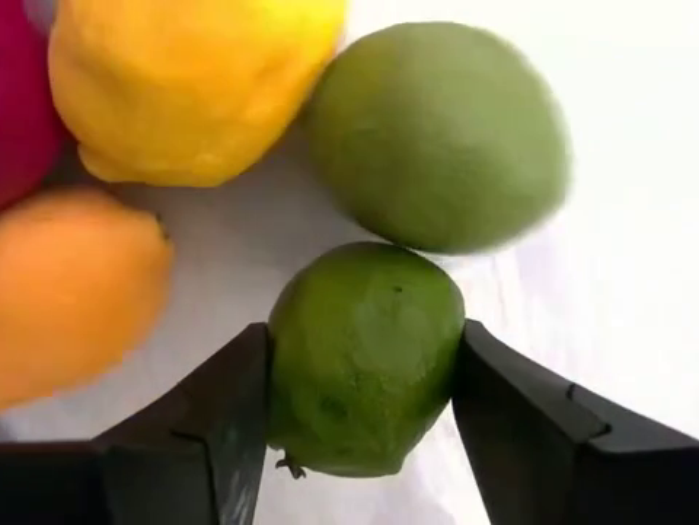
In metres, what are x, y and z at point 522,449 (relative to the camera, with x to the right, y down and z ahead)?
(0.026, 0.028, 0.074)

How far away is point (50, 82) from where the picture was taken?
9.1cm

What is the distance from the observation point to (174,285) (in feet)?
0.483

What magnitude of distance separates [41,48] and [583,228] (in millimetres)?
150

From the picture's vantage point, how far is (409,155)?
0.330ft

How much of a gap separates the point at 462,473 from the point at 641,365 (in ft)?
0.240

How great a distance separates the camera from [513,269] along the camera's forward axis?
15.4 centimetres

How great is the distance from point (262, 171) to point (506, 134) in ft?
0.225

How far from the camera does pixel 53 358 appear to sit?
107 mm

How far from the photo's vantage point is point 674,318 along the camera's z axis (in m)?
0.164

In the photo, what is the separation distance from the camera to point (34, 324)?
0.101 m

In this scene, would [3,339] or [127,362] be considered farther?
[127,362]

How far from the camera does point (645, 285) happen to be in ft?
0.521

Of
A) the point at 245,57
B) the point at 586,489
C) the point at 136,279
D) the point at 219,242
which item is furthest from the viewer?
the point at 219,242

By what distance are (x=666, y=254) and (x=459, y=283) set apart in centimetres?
6.6

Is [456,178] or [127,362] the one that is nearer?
[456,178]

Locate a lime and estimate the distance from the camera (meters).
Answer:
(363, 358), 0.090 meters

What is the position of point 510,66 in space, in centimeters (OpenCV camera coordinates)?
(3.4, -4.2, 10.5)
